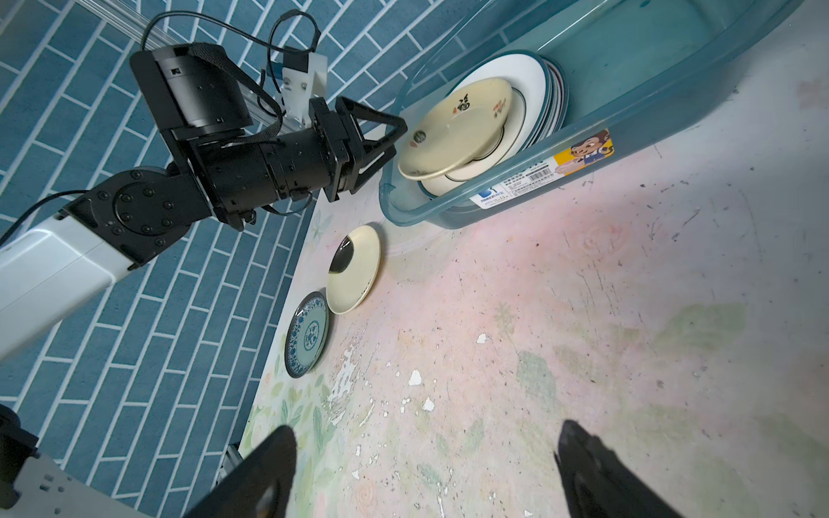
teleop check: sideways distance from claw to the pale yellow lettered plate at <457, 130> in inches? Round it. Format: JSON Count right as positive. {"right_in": 2}
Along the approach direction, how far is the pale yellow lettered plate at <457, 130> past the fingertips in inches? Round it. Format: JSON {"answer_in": 13}
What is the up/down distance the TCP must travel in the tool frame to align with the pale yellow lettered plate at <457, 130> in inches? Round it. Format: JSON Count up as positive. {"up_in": 3}
